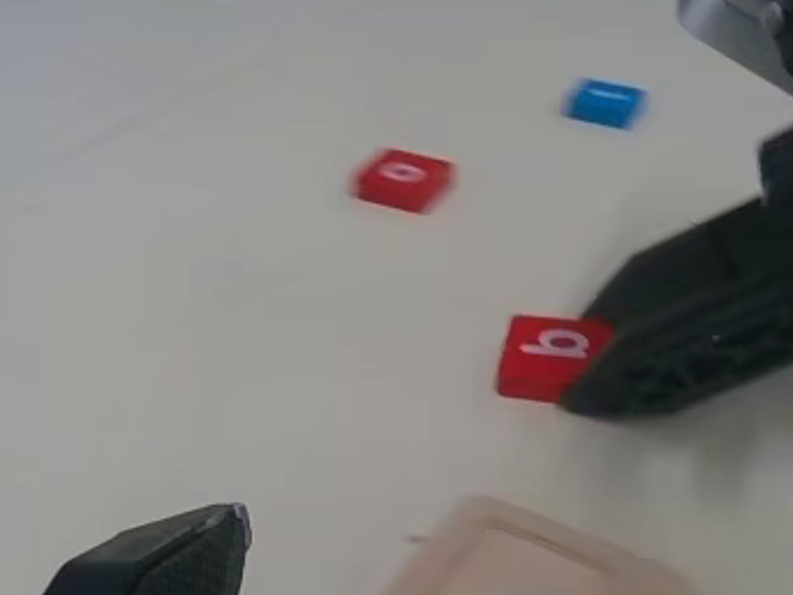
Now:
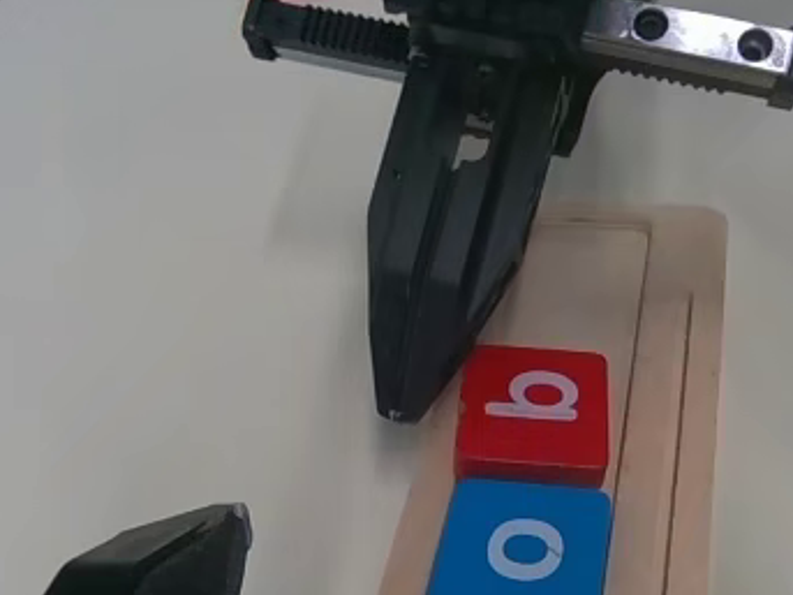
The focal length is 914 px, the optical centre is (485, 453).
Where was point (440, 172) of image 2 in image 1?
moved
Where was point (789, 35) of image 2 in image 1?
moved
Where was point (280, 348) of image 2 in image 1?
hidden
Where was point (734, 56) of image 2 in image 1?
moved
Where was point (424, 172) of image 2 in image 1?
moved
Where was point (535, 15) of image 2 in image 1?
moved
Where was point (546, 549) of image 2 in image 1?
out of view
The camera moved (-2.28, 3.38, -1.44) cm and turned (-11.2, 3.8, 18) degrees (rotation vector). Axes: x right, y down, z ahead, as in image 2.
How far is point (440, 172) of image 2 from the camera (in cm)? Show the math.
In image 1: it moved, so can't triangulate
Depth ≈ 17.7 cm
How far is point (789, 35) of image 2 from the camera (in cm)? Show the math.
In image 1: it moved, so can't triangulate
Depth ≈ 17.4 cm
